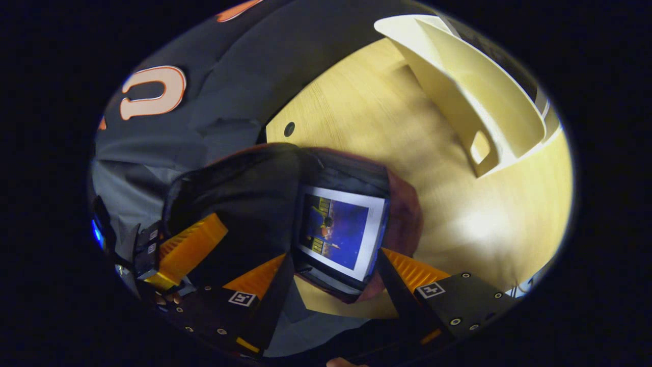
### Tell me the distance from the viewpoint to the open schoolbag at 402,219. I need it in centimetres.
~22.1 centimetres

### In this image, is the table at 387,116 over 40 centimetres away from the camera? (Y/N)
N

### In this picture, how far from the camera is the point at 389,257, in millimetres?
~122 millimetres

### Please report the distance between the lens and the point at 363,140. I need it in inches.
~12.6 inches

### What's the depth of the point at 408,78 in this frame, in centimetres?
~24.4 centimetres

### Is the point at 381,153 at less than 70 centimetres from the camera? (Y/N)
Y

